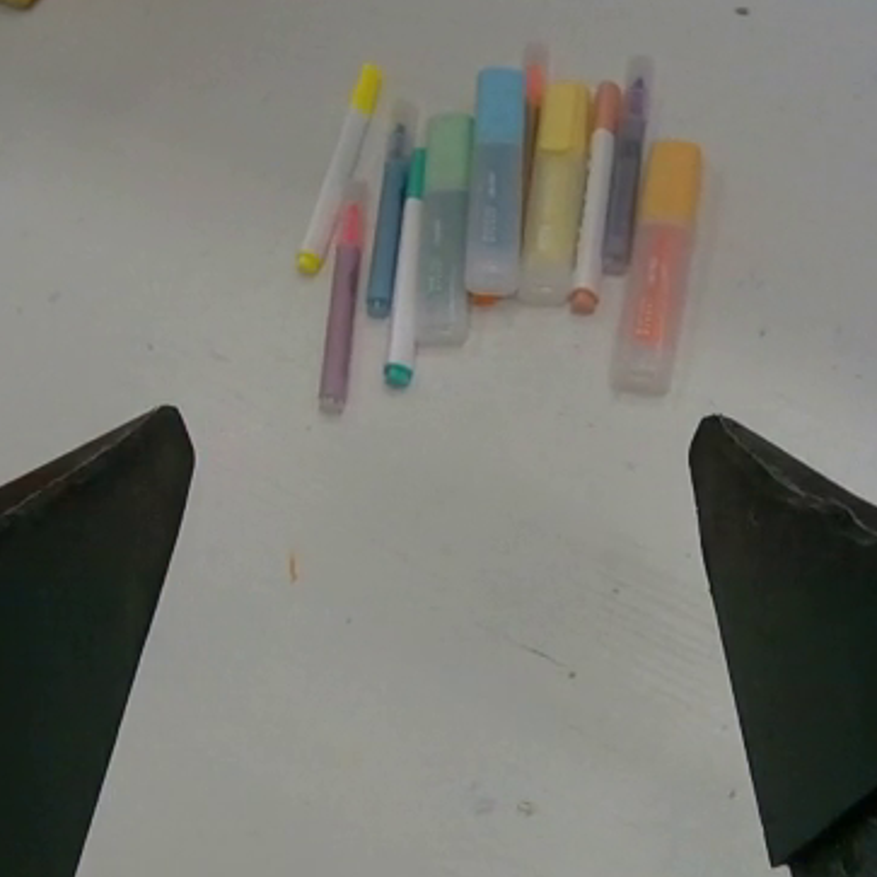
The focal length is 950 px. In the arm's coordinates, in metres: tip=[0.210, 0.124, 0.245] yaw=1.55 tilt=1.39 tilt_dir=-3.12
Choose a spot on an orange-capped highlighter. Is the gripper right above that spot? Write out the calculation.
Orange-capped highlighter: at (675, 177)
Where the gripper would land: (586, 671)
Error right in the picture ~ 0.050 m
Error up in the picture ~ 0.203 m
Picture right, in the arm's axes = (cos(yaw), sin(yaw)) = (cos(1.55), sin(1.55)) = (0.021, 1.000)
Picture up, in the arm's axes = (-sin(yaw), cos(yaw)) = (-1.000, 0.021)
Move = error right * picture right + error up * picture up = 0.050 * (0.021, 1.000) + 0.203 * (-1.000, 0.021) = (-0.202, 0.054) m
Goal = tip + move = (0.210, 0.124) + (-0.202, 0.054) = (0.008, 0.178) m
Length of the move = sqrt((-0.202)**2 + 0.054**2) = 0.209 m
Lined up (within 0.02 m)? 0.209 >= 0.02, so no
